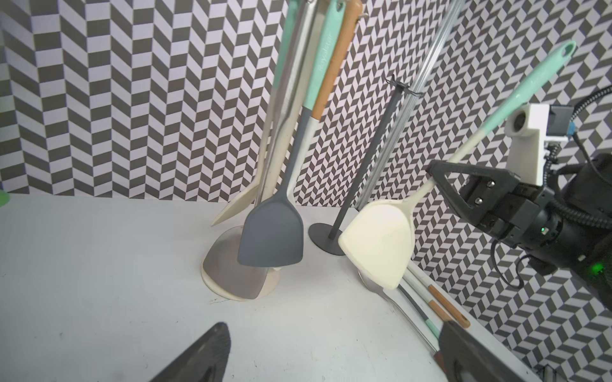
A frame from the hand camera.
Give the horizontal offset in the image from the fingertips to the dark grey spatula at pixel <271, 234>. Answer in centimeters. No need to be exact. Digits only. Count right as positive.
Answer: -7
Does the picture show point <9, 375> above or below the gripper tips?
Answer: below
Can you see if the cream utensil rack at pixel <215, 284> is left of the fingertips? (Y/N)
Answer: Y
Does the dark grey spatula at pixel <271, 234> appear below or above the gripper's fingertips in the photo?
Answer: above
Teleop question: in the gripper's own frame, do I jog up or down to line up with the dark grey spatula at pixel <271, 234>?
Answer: down
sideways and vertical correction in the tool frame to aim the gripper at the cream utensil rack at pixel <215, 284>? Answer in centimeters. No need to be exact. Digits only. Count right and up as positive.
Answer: -17, -18
